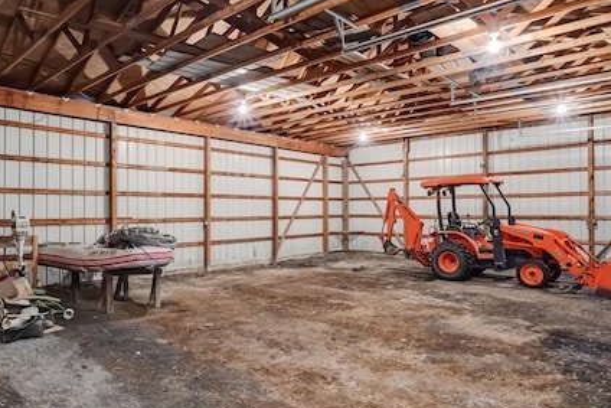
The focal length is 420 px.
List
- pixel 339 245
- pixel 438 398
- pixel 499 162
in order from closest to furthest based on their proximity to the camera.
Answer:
pixel 438 398 < pixel 499 162 < pixel 339 245

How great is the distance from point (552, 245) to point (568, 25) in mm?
3425

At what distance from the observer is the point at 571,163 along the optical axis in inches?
349

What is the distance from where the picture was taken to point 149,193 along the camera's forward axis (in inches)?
309

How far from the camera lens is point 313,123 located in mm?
9224

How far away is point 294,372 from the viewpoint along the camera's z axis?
10.7 feet

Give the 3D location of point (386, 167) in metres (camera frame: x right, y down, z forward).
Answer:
(2.20, -0.98, 11.55)

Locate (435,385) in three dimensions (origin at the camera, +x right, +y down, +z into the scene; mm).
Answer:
(927, 1297, 3046)

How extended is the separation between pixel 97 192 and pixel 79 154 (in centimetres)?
69

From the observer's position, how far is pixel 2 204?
241 inches

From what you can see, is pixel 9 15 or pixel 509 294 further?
pixel 509 294

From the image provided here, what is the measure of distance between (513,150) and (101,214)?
862cm

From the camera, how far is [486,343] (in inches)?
157

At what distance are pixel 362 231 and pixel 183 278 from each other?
5804mm

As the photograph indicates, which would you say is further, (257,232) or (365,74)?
(257,232)

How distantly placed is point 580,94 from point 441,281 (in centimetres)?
385

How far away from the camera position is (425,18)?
178 inches

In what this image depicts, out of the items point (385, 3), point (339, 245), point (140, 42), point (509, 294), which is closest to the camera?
point (385, 3)

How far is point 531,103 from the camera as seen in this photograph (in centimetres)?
760

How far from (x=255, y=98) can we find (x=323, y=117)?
6.89 ft

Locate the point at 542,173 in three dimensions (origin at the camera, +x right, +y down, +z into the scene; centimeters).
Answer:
(507, -65, 924)

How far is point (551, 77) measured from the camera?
6.37 meters

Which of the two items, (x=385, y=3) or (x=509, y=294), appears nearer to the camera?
(x=385, y=3)
